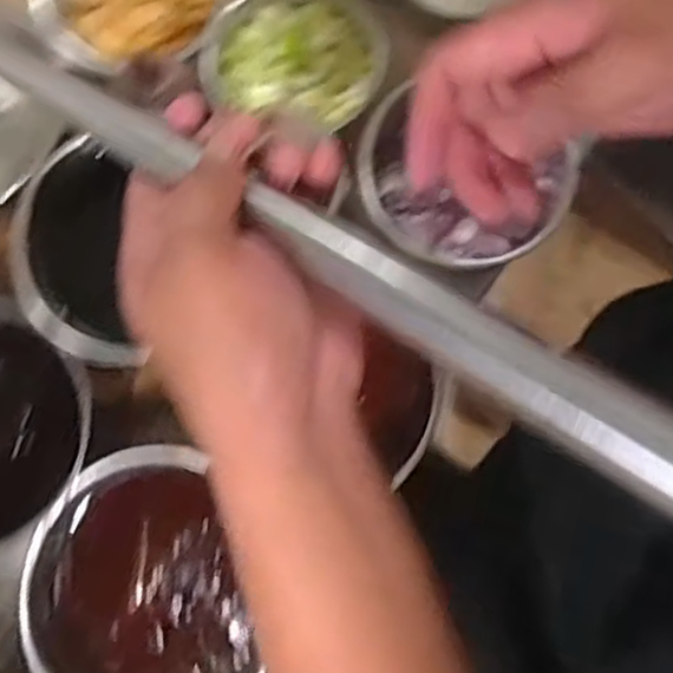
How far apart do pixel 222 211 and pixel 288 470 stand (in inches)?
3.82

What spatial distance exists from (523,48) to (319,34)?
1.339ft

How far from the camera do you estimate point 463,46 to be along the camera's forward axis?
33.7cm

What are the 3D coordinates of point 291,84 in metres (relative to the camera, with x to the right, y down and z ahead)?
(-0.038, -0.213, 0.703)

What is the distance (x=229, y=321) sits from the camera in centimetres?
31.7

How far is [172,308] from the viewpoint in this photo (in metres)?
0.317

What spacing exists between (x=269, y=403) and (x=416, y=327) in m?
0.059

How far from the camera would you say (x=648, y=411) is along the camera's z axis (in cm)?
29.5

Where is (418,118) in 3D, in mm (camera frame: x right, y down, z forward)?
(34, -92, 352)

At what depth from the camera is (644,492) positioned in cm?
28.7

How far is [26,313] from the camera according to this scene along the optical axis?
2.084 ft

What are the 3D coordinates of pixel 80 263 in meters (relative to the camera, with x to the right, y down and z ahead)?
(-0.268, -0.082, 0.920)

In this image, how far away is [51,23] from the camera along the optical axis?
0.687 meters

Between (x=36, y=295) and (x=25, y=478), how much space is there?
0.483ft

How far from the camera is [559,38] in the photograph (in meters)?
0.325

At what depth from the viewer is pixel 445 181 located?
363mm
